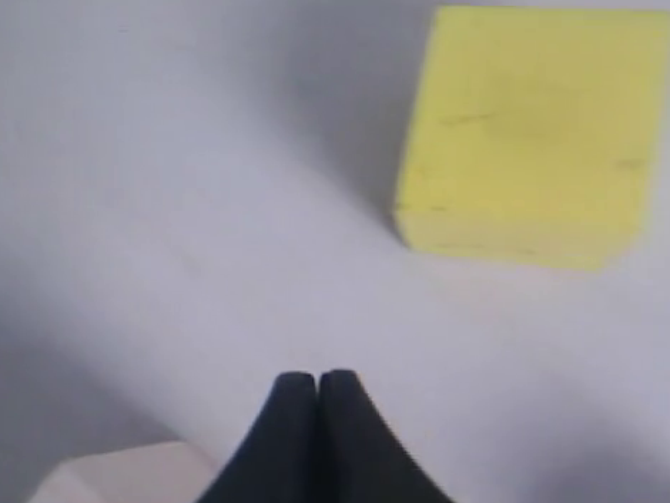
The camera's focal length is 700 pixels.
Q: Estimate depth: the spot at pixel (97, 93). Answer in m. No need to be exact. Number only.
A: 0.28
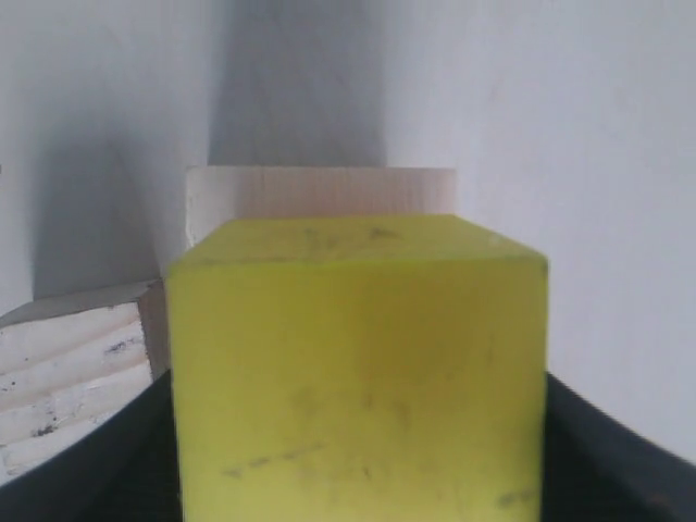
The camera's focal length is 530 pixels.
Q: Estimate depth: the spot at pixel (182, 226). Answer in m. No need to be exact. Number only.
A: 0.22
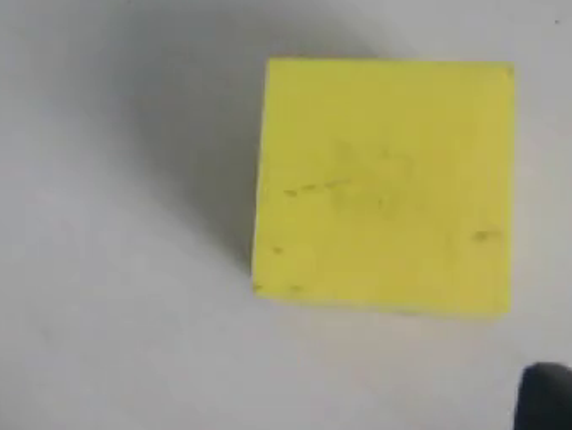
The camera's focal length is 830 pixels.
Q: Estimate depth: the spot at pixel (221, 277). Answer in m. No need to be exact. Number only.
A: 0.27
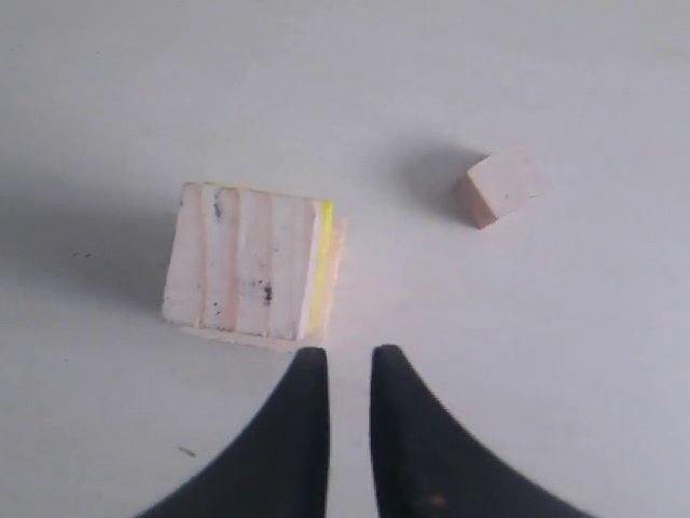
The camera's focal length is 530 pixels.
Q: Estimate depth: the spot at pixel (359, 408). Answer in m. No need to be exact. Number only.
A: 0.36
